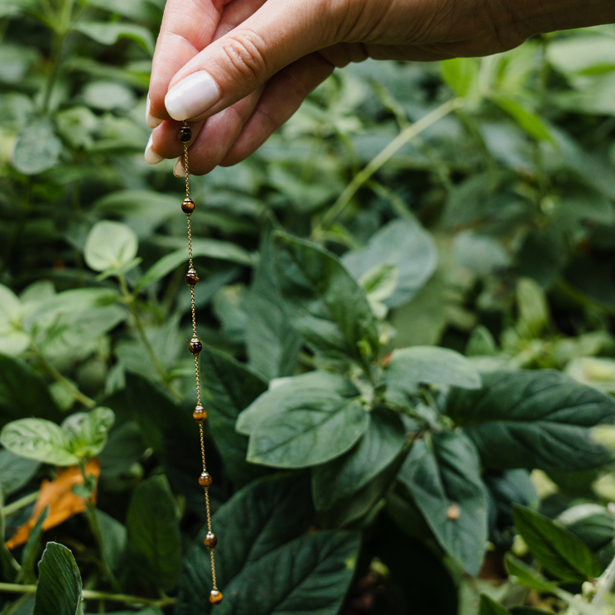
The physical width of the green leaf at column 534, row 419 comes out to 32 millimeters.
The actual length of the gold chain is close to 158 millimeters.
